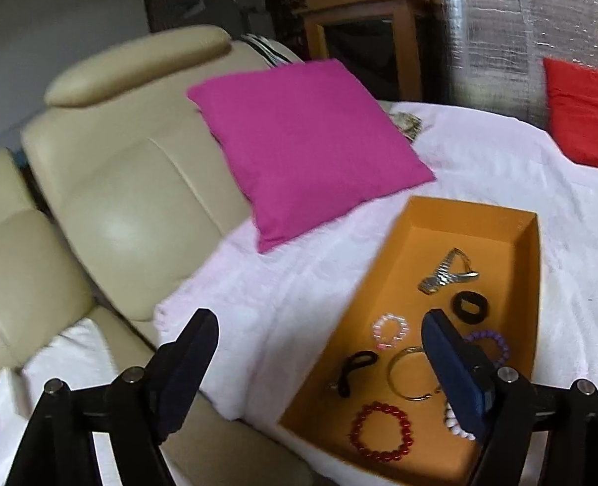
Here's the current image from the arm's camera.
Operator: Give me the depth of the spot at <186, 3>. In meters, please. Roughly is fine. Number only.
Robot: 3.18
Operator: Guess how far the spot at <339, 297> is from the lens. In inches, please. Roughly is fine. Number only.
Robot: 16
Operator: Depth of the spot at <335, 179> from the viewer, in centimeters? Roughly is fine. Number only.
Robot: 51
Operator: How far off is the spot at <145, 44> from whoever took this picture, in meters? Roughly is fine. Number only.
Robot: 0.53
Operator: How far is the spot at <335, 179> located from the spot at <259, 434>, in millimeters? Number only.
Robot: 410
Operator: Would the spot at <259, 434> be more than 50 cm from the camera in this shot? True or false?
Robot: False
